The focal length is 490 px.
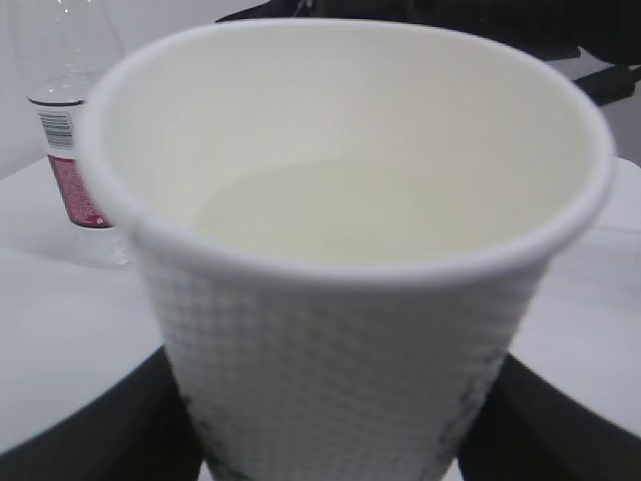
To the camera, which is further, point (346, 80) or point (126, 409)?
point (346, 80)

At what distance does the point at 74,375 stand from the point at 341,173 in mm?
230

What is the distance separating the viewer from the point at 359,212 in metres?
0.135

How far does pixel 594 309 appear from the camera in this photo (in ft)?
1.088

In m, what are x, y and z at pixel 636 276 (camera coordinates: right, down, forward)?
(0.229, 0.038, 0.360)

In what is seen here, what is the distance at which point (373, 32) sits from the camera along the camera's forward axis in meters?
0.117

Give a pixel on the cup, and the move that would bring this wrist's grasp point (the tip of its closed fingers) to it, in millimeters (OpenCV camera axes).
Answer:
(341, 382), offset (1, -10, -53)

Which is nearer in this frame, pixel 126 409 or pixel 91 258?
pixel 126 409

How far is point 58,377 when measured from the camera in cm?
28.1

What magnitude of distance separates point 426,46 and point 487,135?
2.5 centimetres

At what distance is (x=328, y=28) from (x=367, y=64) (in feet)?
0.041

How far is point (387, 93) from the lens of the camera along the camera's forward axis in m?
0.122

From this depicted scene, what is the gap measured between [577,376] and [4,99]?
0.551 meters

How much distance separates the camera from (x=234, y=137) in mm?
118

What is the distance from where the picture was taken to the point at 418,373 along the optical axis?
6.9 cm

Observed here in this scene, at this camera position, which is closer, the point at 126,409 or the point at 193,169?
the point at 126,409

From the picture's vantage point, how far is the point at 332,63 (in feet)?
0.393

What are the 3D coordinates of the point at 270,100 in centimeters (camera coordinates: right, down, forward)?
(-1.2, -3.0, 12.0)
